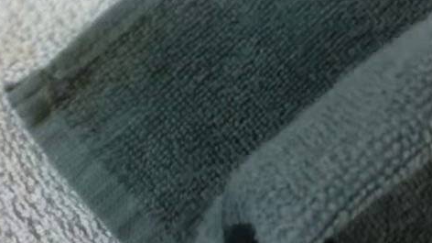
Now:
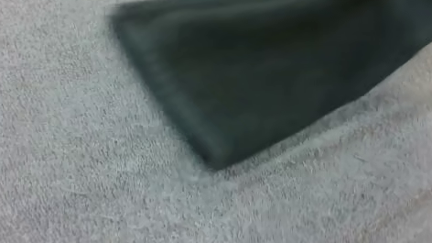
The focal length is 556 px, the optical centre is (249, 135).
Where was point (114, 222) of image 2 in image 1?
out of view
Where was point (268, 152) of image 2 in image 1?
out of view
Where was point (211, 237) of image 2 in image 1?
out of view
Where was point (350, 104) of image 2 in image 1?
out of view
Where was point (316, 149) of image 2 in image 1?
out of view
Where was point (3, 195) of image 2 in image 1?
out of view
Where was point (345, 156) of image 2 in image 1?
out of view
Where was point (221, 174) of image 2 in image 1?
out of view
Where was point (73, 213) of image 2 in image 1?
out of view
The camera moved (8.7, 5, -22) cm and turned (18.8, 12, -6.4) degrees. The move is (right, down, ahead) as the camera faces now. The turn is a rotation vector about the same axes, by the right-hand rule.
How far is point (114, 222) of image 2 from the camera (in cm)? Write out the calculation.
Match in image 1: out of view, so can't triangulate
Depth by eye ≈ 32.3 cm
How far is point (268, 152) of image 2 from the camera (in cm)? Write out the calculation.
Match in image 1: out of view, so can't triangulate
Depth by eye ≈ 38.0 cm
